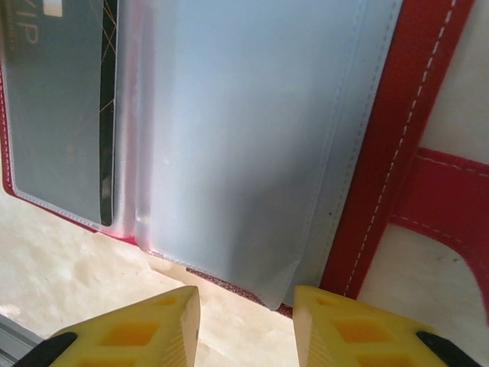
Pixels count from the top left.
To bring the fingertips to the black credit card at pixel 58,42, the gripper must move 2.5 in left, 2.9 in up and 1.7 in forward.
